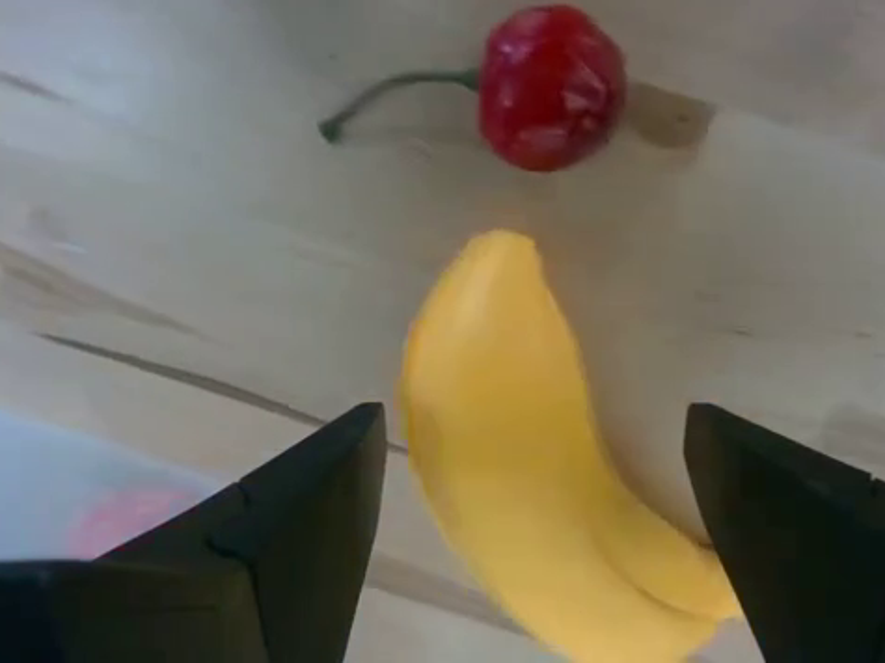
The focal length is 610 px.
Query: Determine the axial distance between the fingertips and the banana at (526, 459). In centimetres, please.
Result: 0.8 centimetres forward.
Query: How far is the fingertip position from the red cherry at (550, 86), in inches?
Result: Looks like 2.3 inches.
